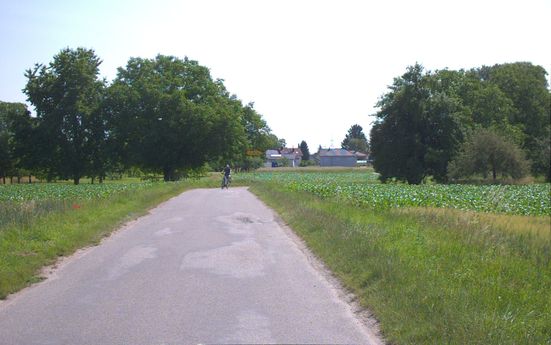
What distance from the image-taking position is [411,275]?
1036cm

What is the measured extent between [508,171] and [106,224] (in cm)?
5582

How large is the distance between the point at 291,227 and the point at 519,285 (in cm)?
1197

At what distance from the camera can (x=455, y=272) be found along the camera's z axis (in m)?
10.7

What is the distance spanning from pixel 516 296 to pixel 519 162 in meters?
66.3

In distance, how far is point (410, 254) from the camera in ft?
40.7

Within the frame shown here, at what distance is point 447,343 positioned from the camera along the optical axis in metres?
7.45

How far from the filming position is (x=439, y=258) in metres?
12.2

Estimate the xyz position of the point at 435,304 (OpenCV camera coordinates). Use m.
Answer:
(1.47, 1.22, 8.94)

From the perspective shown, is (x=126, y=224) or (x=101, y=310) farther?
(x=126, y=224)

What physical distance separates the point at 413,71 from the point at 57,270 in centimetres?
6835

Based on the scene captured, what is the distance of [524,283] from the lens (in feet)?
32.6

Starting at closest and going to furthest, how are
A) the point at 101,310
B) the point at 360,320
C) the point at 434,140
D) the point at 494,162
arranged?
the point at 360,320 → the point at 101,310 → the point at 494,162 → the point at 434,140

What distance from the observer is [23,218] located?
21160 mm

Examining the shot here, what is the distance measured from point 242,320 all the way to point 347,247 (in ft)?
16.8

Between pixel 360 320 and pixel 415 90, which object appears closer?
pixel 360 320

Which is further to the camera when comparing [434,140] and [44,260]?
[434,140]

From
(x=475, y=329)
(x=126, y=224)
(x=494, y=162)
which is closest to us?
(x=475, y=329)

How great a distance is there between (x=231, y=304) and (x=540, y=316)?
127 inches

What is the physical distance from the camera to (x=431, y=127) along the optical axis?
79.5m

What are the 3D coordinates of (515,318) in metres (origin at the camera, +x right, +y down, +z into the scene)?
(1.97, 1.22, 8.03)

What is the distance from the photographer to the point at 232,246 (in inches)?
669

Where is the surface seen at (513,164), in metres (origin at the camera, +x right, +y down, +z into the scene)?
(17.56, -0.29, 71.92)
